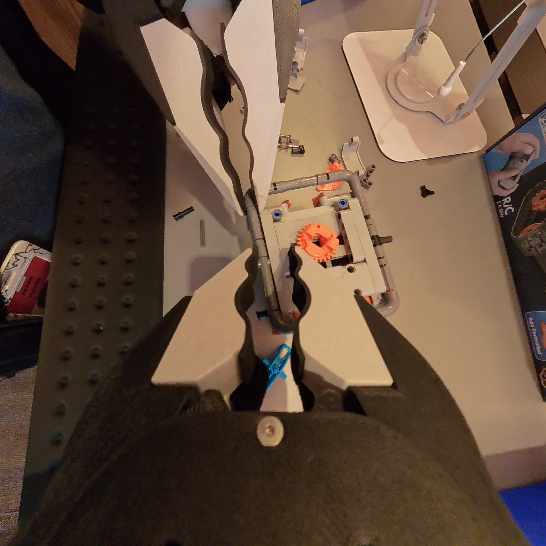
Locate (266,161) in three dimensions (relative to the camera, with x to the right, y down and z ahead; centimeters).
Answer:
(-0.4, -6.9, 14.1)

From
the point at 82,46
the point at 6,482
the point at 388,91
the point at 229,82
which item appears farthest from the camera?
the point at 6,482

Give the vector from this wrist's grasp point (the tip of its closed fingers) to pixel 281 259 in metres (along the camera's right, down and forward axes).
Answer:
(0.005, 0.006, 0.001)

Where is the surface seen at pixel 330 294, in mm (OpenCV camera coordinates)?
(24, 9, 95)

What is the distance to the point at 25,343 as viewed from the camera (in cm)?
21.0

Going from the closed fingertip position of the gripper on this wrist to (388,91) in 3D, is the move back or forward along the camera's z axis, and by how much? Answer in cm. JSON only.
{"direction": "forward", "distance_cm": 17.6}

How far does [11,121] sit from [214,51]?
17.1 cm

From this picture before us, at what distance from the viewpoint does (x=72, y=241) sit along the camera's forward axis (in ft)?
0.727

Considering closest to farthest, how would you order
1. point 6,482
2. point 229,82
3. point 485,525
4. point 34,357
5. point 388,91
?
point 485,525
point 229,82
point 34,357
point 388,91
point 6,482

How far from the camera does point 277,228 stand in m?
0.159

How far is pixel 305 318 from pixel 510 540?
60 mm

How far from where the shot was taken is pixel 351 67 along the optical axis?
333mm

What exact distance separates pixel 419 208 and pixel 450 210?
43 millimetres

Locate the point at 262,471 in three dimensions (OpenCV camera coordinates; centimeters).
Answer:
(-0.2, 3.8, 4.4)

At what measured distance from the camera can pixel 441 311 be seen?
265 millimetres

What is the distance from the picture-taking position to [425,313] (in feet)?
0.861

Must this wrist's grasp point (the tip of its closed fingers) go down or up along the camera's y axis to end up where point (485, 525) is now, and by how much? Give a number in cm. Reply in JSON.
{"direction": "down", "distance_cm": 5.7}

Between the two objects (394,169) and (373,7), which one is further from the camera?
(373,7)

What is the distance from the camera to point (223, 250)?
25.7cm

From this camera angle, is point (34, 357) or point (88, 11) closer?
point (34, 357)

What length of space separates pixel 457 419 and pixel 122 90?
1.285 ft

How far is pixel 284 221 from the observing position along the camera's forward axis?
6.35 inches

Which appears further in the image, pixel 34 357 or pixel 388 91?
pixel 388 91

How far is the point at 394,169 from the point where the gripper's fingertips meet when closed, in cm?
25.2

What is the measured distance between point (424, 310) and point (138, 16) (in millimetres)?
327

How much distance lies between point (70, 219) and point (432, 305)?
1.301 feet

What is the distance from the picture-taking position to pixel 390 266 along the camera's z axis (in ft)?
0.891
